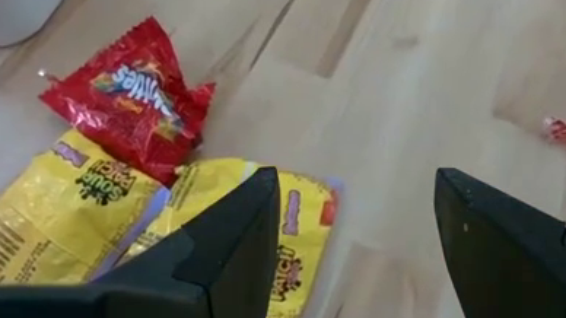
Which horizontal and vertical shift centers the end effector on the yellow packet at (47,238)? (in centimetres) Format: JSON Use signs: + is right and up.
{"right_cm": -12.3, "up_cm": -6.4}
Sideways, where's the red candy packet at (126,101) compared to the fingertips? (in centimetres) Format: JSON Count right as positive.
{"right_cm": -10.5}
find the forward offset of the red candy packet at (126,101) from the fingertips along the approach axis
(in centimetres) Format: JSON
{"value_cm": 12.4}
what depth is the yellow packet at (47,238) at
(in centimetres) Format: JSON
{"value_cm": 19.6}
